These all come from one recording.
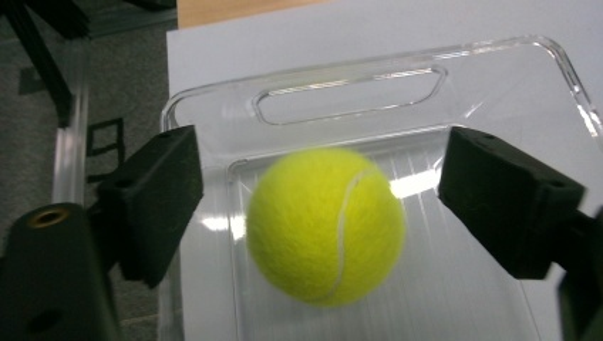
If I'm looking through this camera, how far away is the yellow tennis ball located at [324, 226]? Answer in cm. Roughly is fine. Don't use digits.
eleven centimetres

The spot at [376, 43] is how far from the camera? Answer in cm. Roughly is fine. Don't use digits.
twenty-two centimetres

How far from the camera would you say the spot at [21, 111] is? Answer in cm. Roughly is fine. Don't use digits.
one hundred one centimetres

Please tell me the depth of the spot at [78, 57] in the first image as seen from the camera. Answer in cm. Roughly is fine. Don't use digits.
one hundred six centimetres

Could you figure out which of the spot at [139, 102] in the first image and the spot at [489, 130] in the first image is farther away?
the spot at [139, 102] in the first image

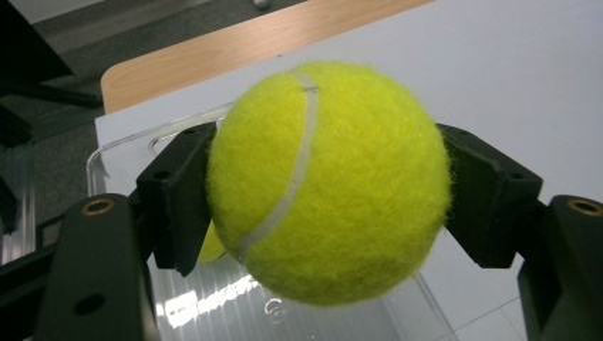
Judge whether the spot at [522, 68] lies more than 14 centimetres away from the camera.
yes

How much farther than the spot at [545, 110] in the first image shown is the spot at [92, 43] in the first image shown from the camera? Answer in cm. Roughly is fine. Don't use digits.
ninety centimetres

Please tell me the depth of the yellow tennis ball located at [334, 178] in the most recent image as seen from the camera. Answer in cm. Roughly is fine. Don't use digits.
five centimetres

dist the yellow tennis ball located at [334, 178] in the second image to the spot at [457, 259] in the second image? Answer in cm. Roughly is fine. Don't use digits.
twenty-two centimetres

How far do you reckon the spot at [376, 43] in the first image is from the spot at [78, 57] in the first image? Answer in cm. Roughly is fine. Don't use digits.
one hundred twenty-two centimetres

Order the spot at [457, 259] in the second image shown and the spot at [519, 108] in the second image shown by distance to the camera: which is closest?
the spot at [457, 259] in the second image shown

